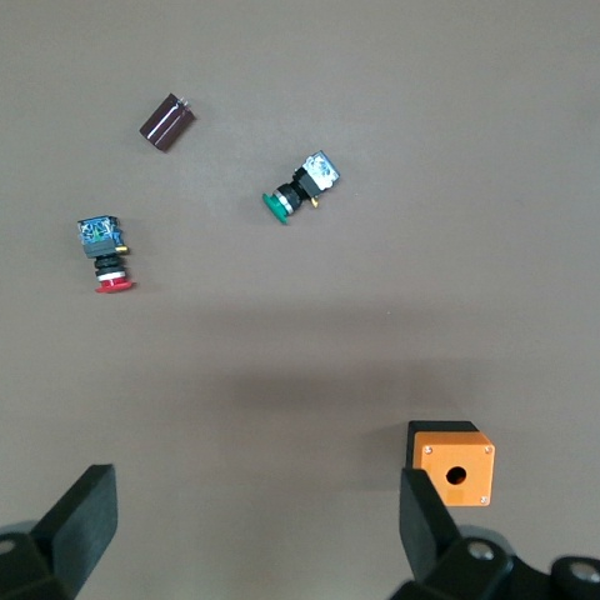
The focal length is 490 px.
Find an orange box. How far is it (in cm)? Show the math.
Location: (456, 455)
Edge pixels: (450, 421), (450, 505)
Apparent size = 505 - 421 = 84 px
Real size ≈ 9.0 cm
Depth = focal length × real size / apparent size = 490 × 9.0 / 84 = 52.5 cm
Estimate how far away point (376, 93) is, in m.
0.504
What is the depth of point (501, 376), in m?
0.558
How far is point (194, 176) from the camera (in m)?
0.517
